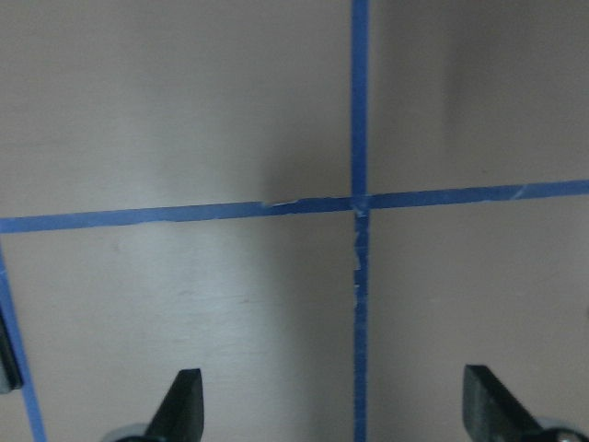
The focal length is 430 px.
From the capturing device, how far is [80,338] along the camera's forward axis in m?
0.299

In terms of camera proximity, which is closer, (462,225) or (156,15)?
(156,15)

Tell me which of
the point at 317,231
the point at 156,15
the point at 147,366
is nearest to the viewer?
the point at 156,15

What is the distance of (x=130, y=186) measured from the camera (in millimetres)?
270

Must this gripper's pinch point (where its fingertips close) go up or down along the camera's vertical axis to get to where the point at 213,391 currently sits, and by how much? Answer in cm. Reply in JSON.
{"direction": "down", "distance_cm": 6.7}

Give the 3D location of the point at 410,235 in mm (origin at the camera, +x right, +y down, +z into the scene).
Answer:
(76, 8, 285)

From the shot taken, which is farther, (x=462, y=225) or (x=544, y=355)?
(x=544, y=355)

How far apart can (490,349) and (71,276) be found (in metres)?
0.300

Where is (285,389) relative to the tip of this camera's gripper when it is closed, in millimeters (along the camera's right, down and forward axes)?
(-21, 67, 156)

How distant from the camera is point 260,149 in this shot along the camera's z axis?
26.7cm

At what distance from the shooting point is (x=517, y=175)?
27.6 centimetres

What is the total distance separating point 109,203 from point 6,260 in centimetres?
8.1

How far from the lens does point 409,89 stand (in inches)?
10.19

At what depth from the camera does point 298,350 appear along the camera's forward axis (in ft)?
1.009

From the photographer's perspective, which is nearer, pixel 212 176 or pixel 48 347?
pixel 212 176

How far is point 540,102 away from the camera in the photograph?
263 mm

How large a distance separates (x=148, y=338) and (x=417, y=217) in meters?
0.204

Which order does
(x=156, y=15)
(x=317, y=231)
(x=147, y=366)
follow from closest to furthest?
1. (x=156, y=15)
2. (x=317, y=231)
3. (x=147, y=366)

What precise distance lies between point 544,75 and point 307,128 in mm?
147

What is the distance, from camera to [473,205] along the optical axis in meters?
0.281

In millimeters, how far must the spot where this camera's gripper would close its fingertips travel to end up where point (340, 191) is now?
140

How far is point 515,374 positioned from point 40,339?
34.5 cm

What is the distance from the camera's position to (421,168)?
273mm

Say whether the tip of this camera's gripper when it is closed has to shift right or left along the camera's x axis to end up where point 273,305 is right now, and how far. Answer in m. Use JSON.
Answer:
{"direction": "left", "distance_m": 0.029}

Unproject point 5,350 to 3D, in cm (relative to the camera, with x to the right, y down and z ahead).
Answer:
(-20.1, 8.8, 29.2)

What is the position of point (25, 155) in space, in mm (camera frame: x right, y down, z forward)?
(-168, -42, 263)

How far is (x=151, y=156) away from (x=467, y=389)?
21.5 cm
